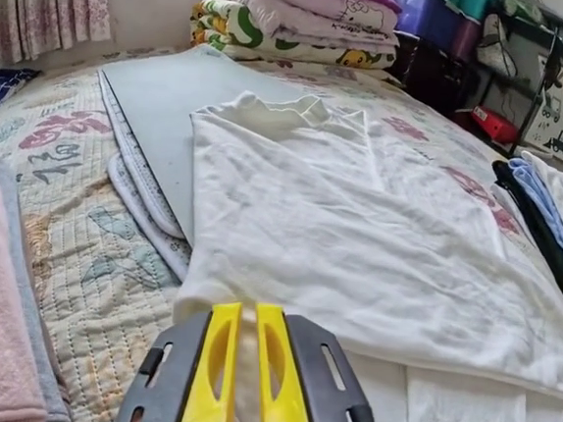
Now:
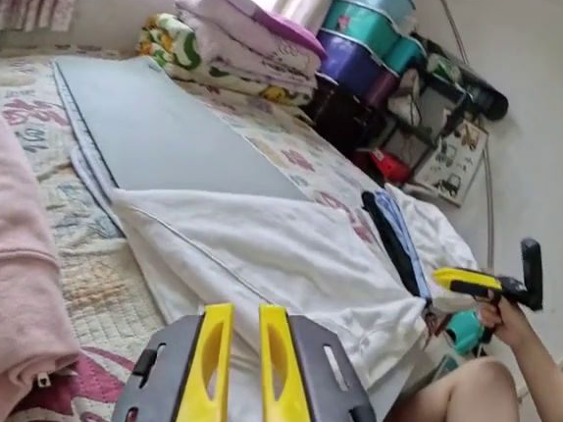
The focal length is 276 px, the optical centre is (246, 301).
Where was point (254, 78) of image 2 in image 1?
[328, 43]
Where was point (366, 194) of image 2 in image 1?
[499, 165]
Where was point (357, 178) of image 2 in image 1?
[474, 144]
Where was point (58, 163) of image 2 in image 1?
[93, 181]
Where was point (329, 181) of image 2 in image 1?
[447, 151]
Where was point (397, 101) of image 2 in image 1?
[487, 51]
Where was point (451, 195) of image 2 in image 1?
out of view
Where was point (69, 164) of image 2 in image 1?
[106, 180]
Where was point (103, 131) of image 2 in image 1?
[150, 128]
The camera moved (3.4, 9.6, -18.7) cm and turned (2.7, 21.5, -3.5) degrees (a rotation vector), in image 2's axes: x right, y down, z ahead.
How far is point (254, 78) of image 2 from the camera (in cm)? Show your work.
Match in image 1: (328, 43)
Lens distortion: too large to triangulate
Estimated depth ≈ 138.2 cm
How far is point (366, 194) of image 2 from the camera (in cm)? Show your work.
Match in image 1: (499, 165)
Lens distortion: too large to triangulate
Estimated depth ≈ 95.9 cm
